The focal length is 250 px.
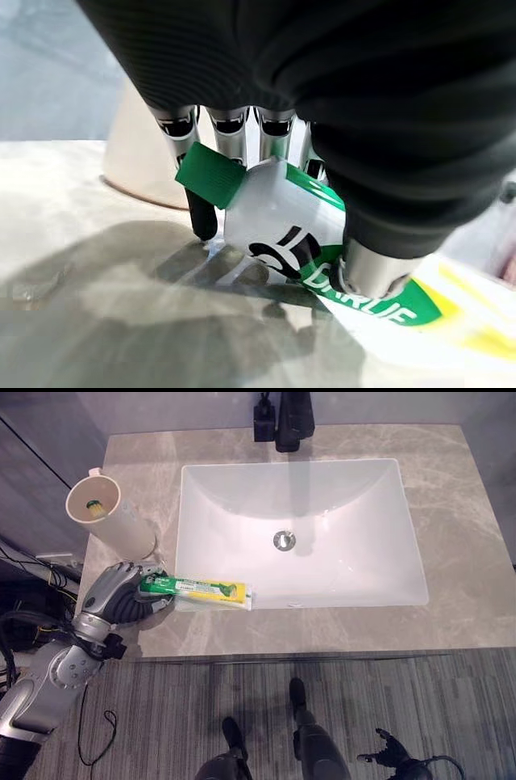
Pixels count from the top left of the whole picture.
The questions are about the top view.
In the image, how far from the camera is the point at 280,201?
0.113 m

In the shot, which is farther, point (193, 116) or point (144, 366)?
point (193, 116)

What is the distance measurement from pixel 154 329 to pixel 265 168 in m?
0.079

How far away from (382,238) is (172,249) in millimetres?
119

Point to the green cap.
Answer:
(210, 172)

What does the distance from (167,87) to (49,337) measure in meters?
0.083

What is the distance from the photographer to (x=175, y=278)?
0.406 ft

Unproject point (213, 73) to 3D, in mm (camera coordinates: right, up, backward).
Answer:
(-13, 37, -68)

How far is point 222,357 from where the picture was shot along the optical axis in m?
0.087

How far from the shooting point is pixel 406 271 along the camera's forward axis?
0.086 m

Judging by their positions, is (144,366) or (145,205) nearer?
(144,366)

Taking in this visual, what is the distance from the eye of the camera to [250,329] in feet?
0.344

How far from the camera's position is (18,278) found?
0.092 meters

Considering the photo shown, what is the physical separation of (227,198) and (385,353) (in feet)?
0.341

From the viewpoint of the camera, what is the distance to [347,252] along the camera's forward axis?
0.312ft

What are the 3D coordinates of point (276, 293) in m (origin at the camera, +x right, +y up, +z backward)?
(0.007, -0.046, -0.139)

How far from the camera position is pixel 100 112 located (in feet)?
1.305

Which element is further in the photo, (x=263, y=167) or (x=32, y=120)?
(x=32, y=120)
